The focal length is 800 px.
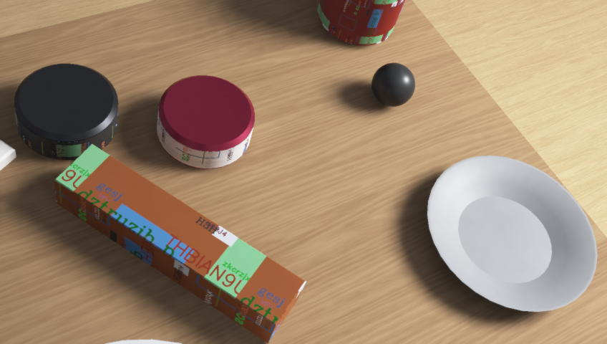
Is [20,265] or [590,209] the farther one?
[590,209]

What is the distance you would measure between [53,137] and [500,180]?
0.406 metres

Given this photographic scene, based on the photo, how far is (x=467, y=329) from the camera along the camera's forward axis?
67.2 cm

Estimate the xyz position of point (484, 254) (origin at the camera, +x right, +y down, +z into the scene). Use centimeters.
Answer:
(16.2, 7.3, 71.4)

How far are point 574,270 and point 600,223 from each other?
1.219 m

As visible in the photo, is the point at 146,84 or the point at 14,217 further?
the point at 146,84

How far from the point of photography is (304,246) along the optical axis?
68.4cm

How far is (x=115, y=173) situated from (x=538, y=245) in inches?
15.07

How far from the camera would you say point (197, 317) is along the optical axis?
0.628 metres

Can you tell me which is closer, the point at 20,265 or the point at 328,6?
the point at 20,265

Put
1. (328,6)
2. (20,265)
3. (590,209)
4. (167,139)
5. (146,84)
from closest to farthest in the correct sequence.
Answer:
(20,265) < (167,139) < (146,84) < (328,6) < (590,209)

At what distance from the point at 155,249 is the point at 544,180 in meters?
0.374

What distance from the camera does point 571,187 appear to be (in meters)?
1.891

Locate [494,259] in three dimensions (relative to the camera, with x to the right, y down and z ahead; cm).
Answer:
(17.0, 7.8, 71.3)

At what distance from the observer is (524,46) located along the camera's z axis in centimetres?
213.9

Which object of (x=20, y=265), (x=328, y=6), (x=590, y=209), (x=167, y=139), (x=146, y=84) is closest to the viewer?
(x=20, y=265)

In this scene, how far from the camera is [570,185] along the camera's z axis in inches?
74.57

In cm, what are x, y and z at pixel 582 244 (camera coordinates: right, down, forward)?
(25.4, 6.5, 72.7)

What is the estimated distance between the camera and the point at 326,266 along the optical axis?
677 mm

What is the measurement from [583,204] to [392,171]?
125.8cm

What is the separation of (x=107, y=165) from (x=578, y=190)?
1483mm

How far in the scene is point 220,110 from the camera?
2.309ft

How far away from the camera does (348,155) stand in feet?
2.460
